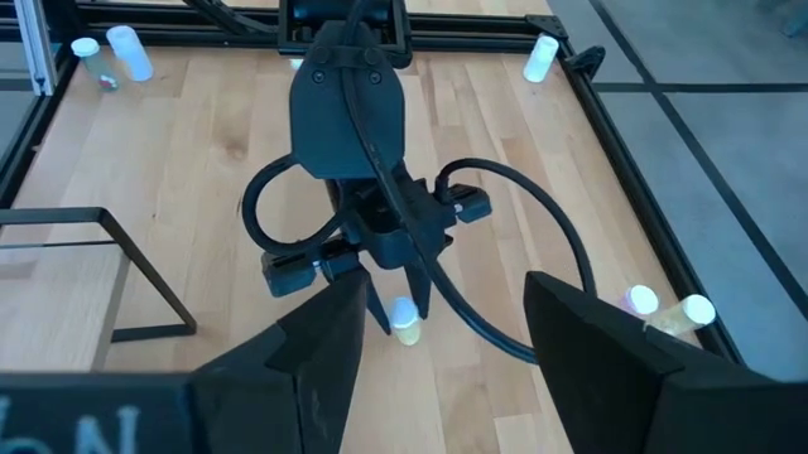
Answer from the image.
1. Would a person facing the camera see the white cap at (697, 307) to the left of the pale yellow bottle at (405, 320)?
Yes.
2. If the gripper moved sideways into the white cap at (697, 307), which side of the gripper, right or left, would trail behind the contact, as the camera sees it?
Left.
